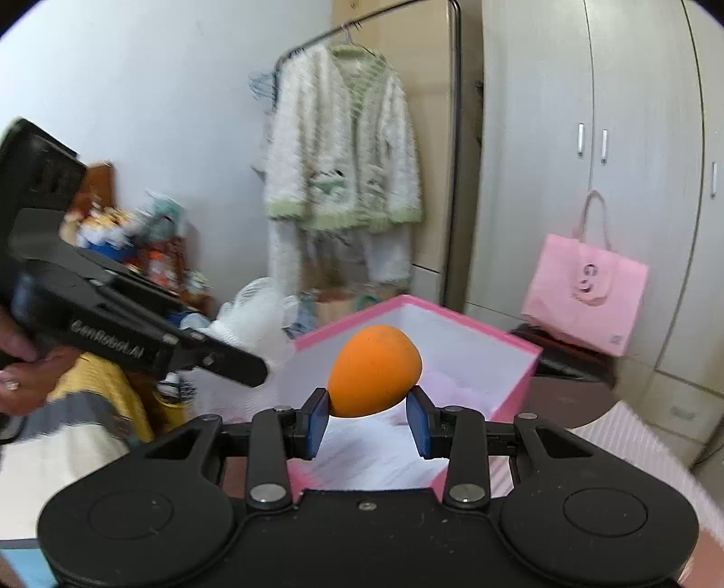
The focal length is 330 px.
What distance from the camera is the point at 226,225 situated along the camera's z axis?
4.714 feet

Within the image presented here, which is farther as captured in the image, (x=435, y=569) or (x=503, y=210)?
(x=503, y=210)

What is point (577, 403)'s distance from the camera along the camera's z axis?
1.473ft

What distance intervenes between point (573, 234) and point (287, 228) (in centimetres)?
87.7

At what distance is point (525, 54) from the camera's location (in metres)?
0.691

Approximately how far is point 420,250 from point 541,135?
67.5 cm

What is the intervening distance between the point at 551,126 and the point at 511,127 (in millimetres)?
128

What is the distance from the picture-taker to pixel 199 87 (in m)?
1.062

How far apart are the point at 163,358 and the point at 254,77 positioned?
1417mm

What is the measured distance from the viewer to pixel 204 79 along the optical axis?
1.055 metres

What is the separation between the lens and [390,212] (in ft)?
3.793

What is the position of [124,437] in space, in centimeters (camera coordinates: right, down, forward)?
(-66.1, 32.1, 70.8)

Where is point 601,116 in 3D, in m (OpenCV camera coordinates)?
(0.649, -0.564, 0.634)

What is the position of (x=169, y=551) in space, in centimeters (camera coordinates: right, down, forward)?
(-3.0, 3.5, 3.6)

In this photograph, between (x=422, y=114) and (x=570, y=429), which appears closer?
(x=570, y=429)

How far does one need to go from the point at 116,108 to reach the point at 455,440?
1.574m

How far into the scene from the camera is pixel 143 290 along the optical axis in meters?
0.177

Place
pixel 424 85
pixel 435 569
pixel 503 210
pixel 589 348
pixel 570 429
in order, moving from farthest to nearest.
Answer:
pixel 424 85
pixel 503 210
pixel 589 348
pixel 570 429
pixel 435 569

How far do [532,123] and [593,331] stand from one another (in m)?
0.617

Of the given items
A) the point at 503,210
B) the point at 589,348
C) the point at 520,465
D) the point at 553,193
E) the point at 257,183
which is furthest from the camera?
the point at 257,183

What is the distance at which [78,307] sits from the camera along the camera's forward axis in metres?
0.098

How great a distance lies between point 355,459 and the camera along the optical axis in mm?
342
